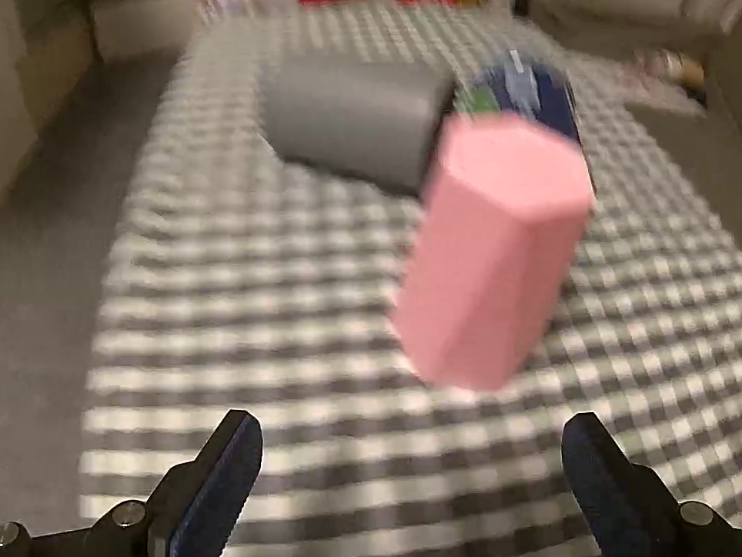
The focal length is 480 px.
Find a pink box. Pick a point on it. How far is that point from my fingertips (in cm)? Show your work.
Where the fingertips would meet: at (410, 417), depth ~ 13.1 cm
Pink box: at (511, 198), depth ~ 13.0 cm
Ahead = object depth - fingertip depth = 13.0 - 13.1 = -0.1 cm
Right of the fingertips ~ 2.8 cm
Down from the fingertips ~ -6.2 cm
Total distance = sqrt(ahead**2 + right**2 + down**2) = sqrt((-0.1)**2 + 2.8**2 + (-6.2)**2) = 6.8 cm
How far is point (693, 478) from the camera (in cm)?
17.4
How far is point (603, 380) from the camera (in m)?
0.205
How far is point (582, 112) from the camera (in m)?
0.369
